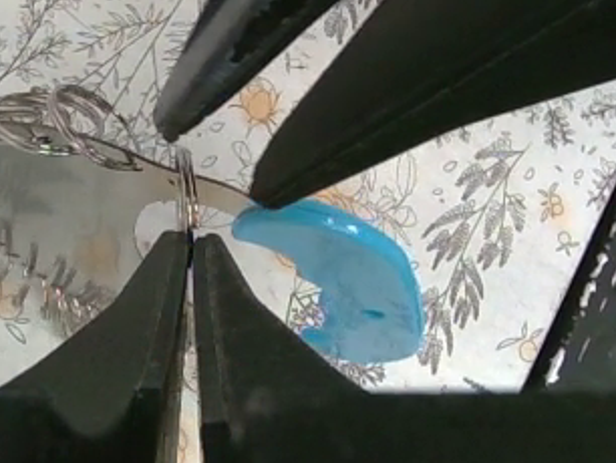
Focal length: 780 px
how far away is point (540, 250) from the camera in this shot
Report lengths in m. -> 0.346
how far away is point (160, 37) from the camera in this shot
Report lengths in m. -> 0.317
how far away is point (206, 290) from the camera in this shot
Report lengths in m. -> 0.112
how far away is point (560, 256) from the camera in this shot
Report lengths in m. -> 0.348
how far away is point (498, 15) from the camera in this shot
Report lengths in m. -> 0.102
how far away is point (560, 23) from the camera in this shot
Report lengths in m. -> 0.097
